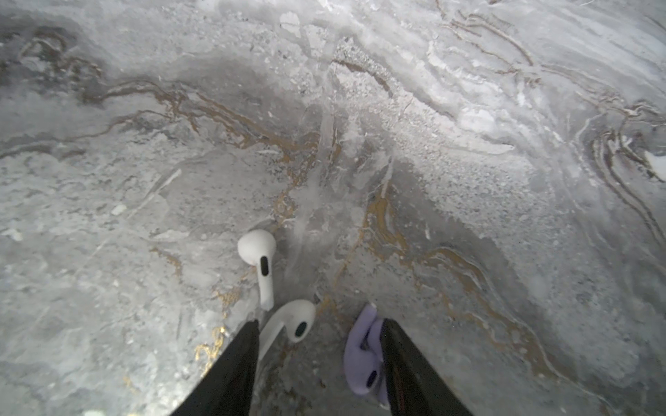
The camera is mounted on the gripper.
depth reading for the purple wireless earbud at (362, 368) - 10.4 cm.
